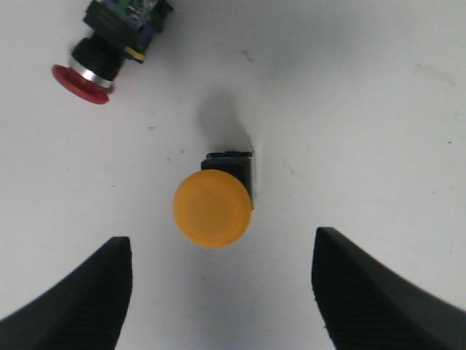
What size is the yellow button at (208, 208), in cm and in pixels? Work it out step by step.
Physical size: about 3.7 cm
Opposite edges: (173, 208), (251, 208)
Apparent size = 251 - 173 = 78 px
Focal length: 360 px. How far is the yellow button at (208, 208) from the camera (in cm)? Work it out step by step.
Distance from the camera = focal length * physical size / apparent size = 360 * 3.7 / 78 = 17.1 cm
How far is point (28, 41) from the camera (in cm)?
25.4
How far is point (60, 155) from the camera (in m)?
0.26
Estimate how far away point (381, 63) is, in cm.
21.5
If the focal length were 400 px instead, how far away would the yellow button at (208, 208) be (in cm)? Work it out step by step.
Distance from the camera = focal length * physical size / apparent size = 400 * 3.7 / 78 = 19.0 cm
